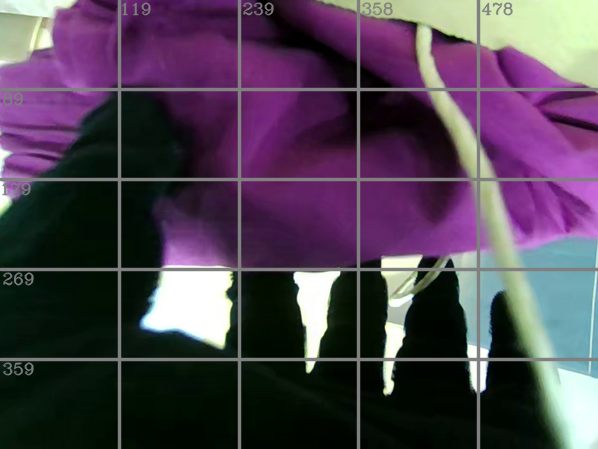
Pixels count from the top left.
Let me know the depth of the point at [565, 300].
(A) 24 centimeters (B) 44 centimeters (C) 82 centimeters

B

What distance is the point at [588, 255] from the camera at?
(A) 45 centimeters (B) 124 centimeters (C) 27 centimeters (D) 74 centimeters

A

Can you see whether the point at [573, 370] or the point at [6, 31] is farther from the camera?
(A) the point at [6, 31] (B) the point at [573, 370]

A

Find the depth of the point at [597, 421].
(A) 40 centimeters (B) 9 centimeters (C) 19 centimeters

A

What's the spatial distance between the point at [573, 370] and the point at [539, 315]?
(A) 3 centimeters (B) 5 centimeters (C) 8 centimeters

C

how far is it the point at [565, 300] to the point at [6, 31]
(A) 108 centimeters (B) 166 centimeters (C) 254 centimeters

A

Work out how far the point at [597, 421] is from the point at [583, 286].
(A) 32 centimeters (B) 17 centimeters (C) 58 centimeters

B

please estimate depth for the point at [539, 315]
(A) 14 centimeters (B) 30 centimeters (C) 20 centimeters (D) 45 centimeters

D

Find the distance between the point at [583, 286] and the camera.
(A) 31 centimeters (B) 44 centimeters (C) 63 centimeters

B

